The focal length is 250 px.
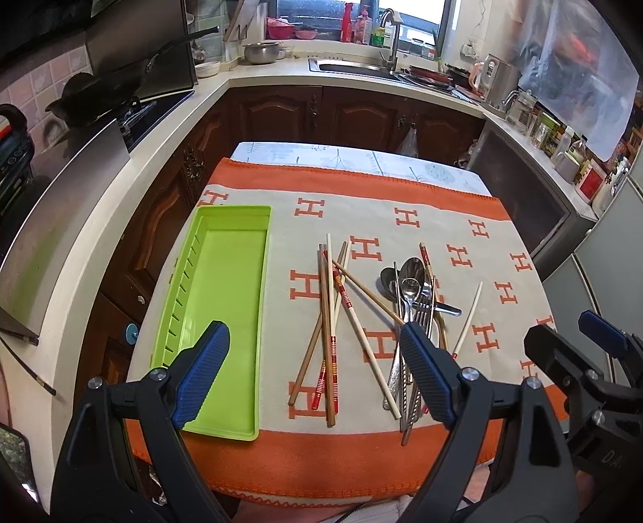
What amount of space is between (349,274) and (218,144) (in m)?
0.679

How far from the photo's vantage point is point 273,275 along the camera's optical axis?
330 mm

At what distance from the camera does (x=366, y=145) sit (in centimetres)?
95.6

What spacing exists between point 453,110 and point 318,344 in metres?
1.071

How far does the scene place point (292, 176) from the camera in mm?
466

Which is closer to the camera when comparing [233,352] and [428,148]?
[233,352]

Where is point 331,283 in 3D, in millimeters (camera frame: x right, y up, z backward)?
(21, -37, -315)

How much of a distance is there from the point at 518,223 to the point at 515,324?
0.630 metres

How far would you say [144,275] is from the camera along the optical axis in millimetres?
375

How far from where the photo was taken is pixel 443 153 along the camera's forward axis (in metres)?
0.979

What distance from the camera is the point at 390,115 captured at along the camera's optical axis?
851 mm

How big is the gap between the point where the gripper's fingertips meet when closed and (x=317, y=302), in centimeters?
18.2

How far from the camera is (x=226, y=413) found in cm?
21.4

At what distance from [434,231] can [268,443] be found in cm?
41.0

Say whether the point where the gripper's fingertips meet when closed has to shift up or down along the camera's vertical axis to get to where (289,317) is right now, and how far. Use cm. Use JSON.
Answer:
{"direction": "down", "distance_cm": 4.3}

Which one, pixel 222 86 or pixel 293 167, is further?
pixel 222 86

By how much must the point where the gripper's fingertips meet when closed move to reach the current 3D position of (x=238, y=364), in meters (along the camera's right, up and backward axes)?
(-0.087, -0.090, -0.120)

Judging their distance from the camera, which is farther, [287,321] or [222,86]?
[222,86]

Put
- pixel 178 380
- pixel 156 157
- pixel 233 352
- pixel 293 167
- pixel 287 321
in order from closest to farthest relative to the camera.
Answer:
pixel 178 380
pixel 233 352
pixel 287 321
pixel 156 157
pixel 293 167

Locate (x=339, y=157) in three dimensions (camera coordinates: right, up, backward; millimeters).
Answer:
(55, 221, -536)

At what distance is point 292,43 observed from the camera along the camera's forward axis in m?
0.958

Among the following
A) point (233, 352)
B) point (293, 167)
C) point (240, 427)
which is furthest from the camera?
point (293, 167)

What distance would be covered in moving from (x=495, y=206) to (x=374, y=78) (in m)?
0.675

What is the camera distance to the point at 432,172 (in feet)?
1.788

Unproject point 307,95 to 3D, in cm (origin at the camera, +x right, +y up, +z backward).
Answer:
(-2.9, 58.1, -77.4)

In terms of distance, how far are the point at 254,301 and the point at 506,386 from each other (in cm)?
28.4

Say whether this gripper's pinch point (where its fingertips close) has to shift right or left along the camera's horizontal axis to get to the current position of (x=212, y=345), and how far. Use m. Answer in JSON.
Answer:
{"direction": "left", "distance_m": 0.044}
